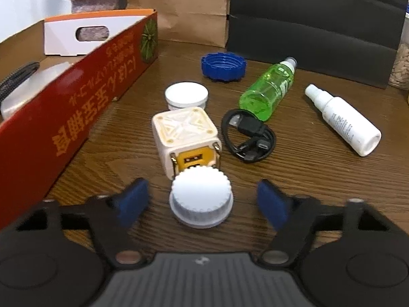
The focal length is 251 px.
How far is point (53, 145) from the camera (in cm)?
15.7
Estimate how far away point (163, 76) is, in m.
0.304
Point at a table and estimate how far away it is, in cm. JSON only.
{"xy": [337, 185], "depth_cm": 16.9}
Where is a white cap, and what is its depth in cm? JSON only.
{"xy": [201, 198], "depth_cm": 12.5}
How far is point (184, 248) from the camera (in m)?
0.132
